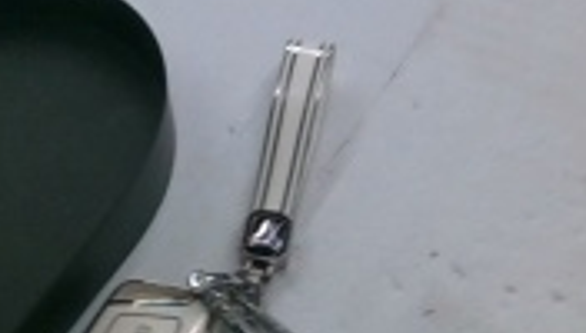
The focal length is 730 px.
Checking: how far is the spot at <334, 41> from my camera right now (mm)? Use a full sentence.
Answer: From the viewpoint of this photo, the spot at <334, 41> is 301 mm away.
Identify the one closer to the camera: the spot at <114, 14> or the spot at <61, 311>. Use a full sentence.
Answer: Between the spot at <114, 14> and the spot at <61, 311>, the one more in the foreground is the spot at <61, 311>.
Compare the depth of the spot at <554, 14> and the spot at <291, 194>. Which is farther? Use a full sentence.
Answer: Given the spot at <554, 14> and the spot at <291, 194>, the farther one from the lens is the spot at <554, 14>.
Depth reading at the black tray at <8, 114> (mm)? Use a full sentence.
Answer: From where the picture was taken, the black tray at <8, 114> is about 276 mm away.
How much is the distance from the spot at <61, 311> to the spot at <554, 14> (mm)? Use a full sentence.
Answer: As the crow flies, the spot at <61, 311> to the spot at <554, 14> is 230 mm.
